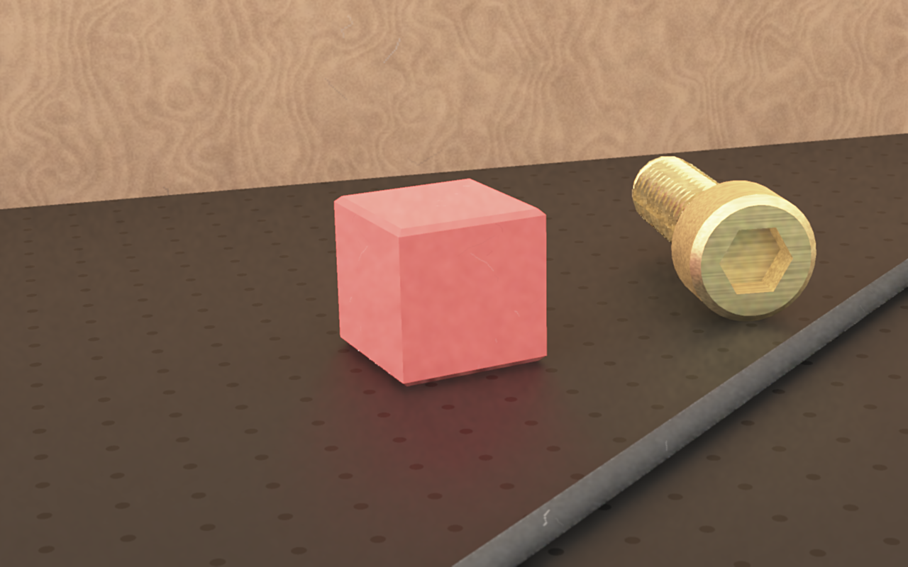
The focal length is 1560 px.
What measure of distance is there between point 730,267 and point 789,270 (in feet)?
0.05

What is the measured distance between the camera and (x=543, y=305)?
1.120 feet

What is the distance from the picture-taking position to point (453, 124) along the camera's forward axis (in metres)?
0.52

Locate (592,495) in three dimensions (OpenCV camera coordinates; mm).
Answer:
(24, 37, 269)

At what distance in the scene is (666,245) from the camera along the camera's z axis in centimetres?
43.3

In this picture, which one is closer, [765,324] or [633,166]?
[765,324]

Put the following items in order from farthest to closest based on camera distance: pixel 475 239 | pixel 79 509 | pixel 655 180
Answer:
1. pixel 655 180
2. pixel 475 239
3. pixel 79 509

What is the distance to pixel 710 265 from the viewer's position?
361mm

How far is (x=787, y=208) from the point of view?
0.36 metres

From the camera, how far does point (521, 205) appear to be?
338 millimetres

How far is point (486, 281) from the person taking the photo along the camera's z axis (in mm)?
333

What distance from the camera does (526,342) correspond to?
0.34 meters

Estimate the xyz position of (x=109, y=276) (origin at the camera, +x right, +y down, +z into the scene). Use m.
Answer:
(-0.092, -0.002, 0.415)

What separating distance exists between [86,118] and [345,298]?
170mm

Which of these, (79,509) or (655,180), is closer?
(79,509)

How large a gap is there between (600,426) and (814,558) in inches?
2.56

